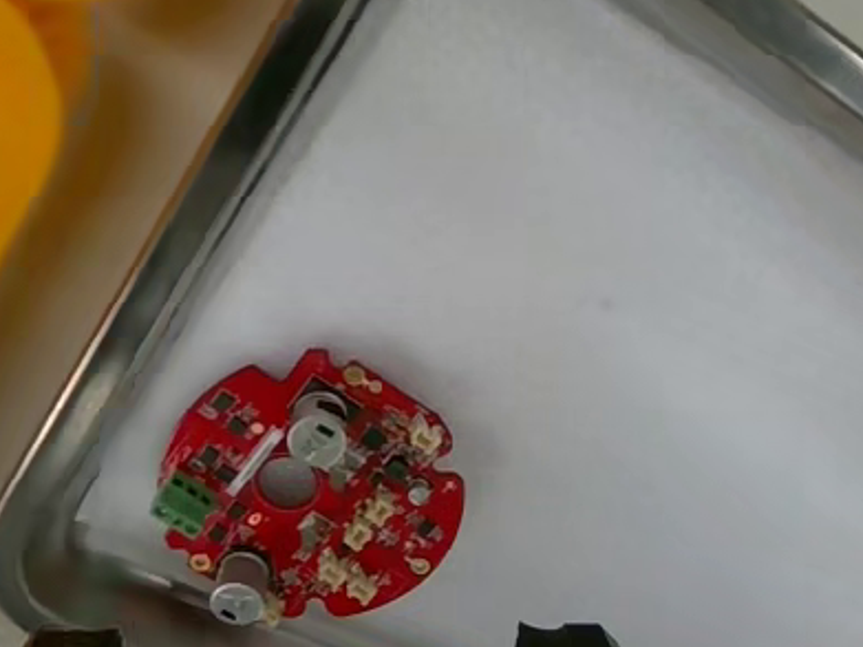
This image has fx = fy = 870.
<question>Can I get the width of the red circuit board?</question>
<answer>My estimate is 91mm.</answer>
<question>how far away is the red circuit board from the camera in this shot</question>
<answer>Around 260mm.</answer>
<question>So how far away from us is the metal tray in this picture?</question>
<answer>The metal tray sits about 253mm away.</answer>
